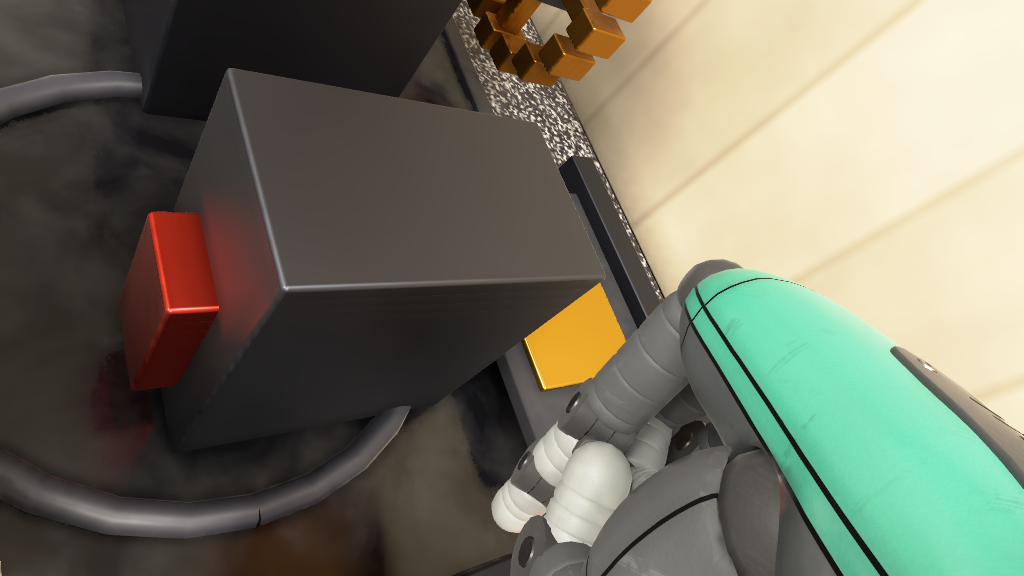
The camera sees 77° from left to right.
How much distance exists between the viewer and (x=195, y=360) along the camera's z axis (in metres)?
0.27

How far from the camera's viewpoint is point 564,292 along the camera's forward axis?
291 mm

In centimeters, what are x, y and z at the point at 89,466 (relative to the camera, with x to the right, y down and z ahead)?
(-18.3, 7.7, 28.1)

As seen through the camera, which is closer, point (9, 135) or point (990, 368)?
point (9, 135)

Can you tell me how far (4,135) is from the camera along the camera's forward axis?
33.0 cm

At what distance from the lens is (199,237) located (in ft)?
0.82

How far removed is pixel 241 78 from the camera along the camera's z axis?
22.7 cm

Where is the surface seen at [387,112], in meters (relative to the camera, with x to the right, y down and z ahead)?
(-0.050, -0.071, 0.262)

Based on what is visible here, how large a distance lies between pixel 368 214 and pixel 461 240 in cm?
3.8

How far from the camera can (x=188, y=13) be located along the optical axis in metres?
0.33

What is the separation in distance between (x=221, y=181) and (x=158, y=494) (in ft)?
0.50

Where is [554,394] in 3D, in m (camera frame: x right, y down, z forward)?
(0.027, 0.068, 0.412)

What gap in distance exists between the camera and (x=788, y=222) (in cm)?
53.6

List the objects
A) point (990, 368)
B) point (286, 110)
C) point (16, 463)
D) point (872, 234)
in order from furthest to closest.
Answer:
point (872, 234), point (990, 368), point (16, 463), point (286, 110)

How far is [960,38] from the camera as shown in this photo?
44.2 cm

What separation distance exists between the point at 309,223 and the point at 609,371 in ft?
0.38

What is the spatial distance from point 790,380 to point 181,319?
216mm

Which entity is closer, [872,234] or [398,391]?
[398,391]

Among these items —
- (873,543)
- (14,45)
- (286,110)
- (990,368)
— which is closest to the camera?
(873,543)

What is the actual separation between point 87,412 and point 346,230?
0.555 feet

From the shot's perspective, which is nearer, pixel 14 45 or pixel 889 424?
pixel 889 424

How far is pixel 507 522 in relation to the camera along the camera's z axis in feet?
0.59

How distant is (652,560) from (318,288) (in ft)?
0.46
